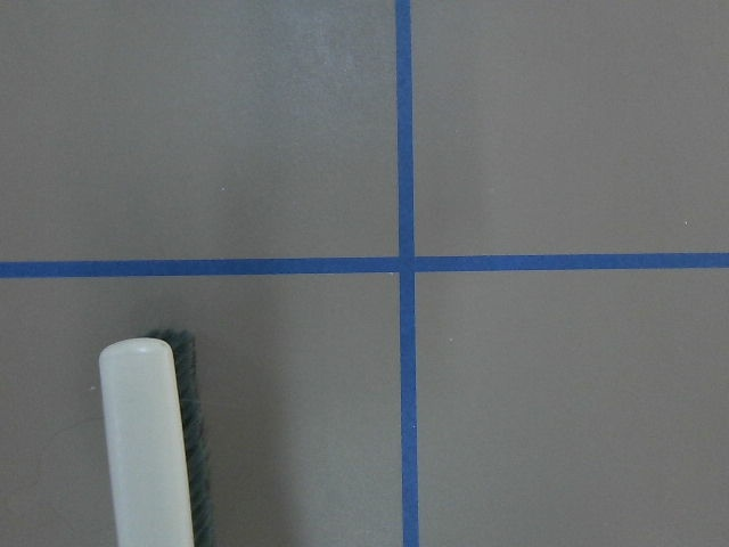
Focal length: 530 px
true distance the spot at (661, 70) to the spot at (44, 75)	0.40m.
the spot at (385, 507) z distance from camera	0.33m.
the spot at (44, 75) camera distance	0.33m.
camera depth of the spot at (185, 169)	0.33m.
